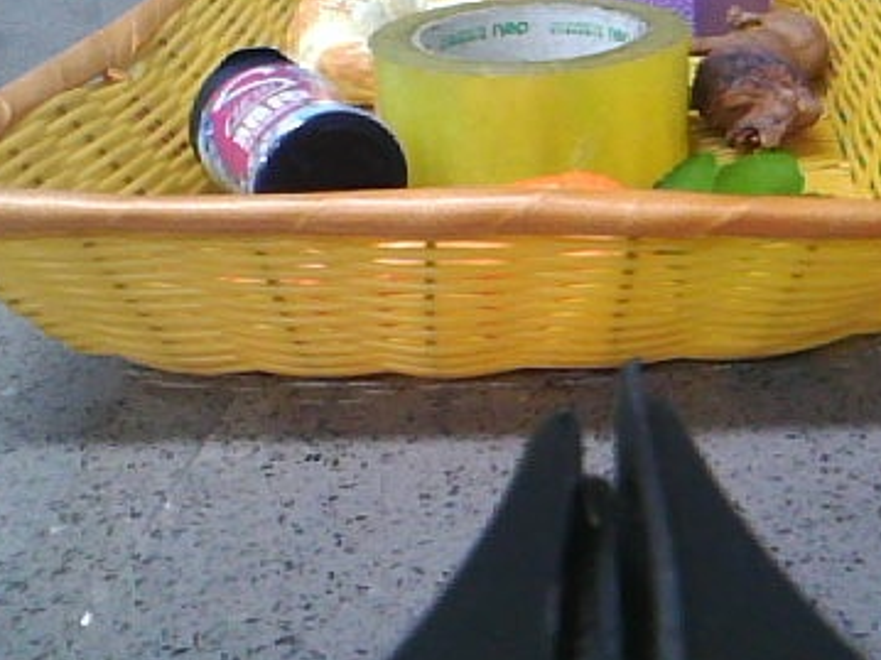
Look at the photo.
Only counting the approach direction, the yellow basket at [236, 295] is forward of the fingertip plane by 155 millimetres.
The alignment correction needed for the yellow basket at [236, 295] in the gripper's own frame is 85 millimetres to the left and 55 millimetres down.
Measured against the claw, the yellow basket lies left.
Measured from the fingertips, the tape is 262 millimetres away.
